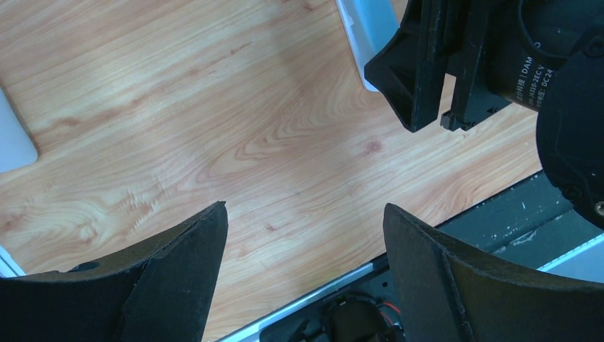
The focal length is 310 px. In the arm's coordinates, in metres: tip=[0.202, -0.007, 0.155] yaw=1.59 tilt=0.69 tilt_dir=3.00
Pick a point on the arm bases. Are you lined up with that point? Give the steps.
Arm bases: at (342, 281)
Where the gripper would land if lowered vertically: (284, 159)
Offset right in the picture ~ 0.065 m
Offset up in the picture ~ -0.138 m
Picture right, in the arm's axes = (cos(yaw), sin(yaw)) = (cos(1.59), sin(1.59)) = (-0.019, 1.000)
Picture up, in the arm's axes = (-sin(yaw), cos(yaw)) = (-1.000, -0.019)
Move = offset right * picture right + offset up * picture up = 0.065 * (-0.019, 1.000) + (-0.138) * (-1.000, -0.019) = (0.137, 0.068) m
Goal = tip + move = (0.202, -0.007) + (0.137, 0.068) = (0.339, 0.061) m
Distance to move = sqrt(0.137**2 + 0.068**2) = 0.153 m
Lined up (within 0.02 m)? 0.153 >= 0.02, so no
